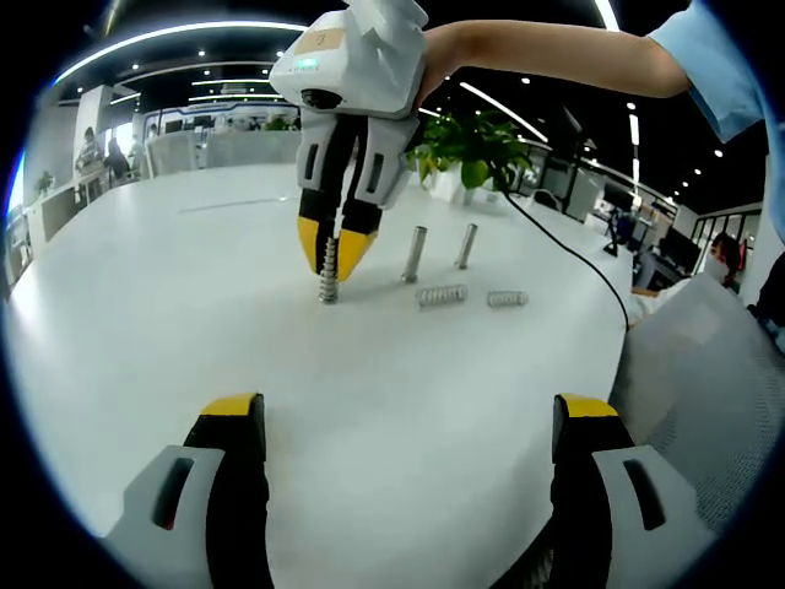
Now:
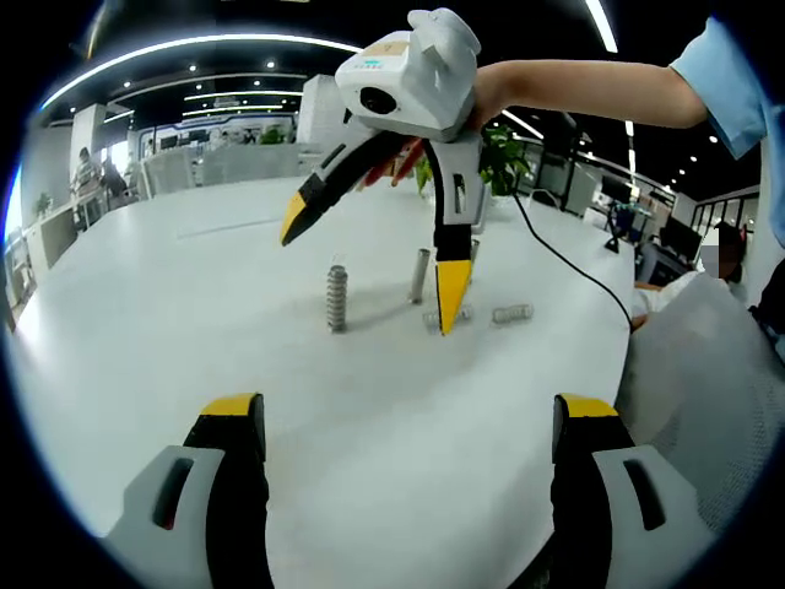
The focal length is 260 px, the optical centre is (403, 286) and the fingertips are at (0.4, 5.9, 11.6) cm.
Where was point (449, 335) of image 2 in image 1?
[443, 315]
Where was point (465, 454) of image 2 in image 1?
[459, 439]
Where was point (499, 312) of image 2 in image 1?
[494, 296]
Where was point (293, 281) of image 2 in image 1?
[289, 259]
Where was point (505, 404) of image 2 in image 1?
[500, 387]
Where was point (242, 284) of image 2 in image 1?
[238, 259]
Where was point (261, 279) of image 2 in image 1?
[258, 256]
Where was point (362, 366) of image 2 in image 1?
[354, 342]
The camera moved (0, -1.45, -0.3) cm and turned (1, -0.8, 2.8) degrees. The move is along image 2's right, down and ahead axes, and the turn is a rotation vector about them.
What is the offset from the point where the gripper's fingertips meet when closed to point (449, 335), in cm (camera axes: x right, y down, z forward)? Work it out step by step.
In image 1: (443, 315)
Lens distortion: too large to triangulate
Depth: about 23.9 cm
Right of the camera: about 4.4 cm
Down from the camera: about 4.6 cm
Offset = (right, down, depth) - fingertips = (4.4, 4.6, 23.9) - (0.4, 5.9, 11.6) = (4.0, -1.3, 12.3) cm
Between the fingers? no
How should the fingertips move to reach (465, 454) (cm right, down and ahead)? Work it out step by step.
In image 1: (459, 439)
Lens distortion: too large to triangulate
Depth: about 13.4 cm
Right of the camera: about 3.9 cm
Down from the camera: about 10.5 cm
Offset = (right, down, depth) - fingertips = (3.9, 10.5, 13.4) - (0.4, 5.9, 11.6) = (3.5, 4.6, 1.8) cm
Between the fingers? no
